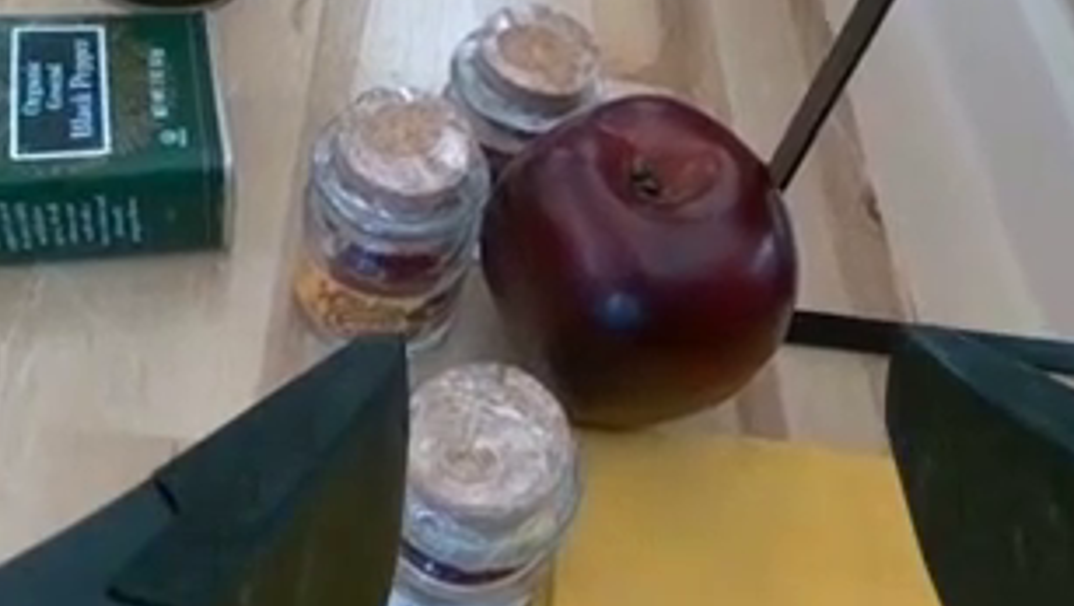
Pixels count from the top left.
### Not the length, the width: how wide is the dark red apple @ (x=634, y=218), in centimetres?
Approximately 6.4 centimetres.

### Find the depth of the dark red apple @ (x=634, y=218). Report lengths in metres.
About 0.228 metres.

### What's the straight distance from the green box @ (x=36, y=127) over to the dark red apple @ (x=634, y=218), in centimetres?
Best guess: 13.7 centimetres.

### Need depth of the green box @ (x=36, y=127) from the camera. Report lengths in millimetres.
Estimated at 255 millimetres.

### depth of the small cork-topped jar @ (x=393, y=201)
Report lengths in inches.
It's roughly 9.3 inches from the lens.

